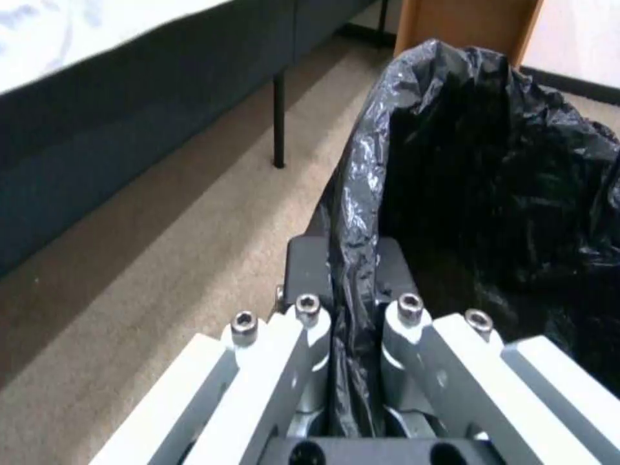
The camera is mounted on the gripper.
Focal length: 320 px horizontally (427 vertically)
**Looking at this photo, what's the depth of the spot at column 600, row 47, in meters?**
1.164 meters

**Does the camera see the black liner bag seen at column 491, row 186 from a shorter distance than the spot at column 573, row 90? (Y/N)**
Y

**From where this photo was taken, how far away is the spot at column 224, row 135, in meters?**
0.840 meters

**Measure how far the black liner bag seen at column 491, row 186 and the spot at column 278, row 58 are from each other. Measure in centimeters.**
47.9 centimeters

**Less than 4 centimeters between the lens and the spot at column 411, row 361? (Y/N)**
N

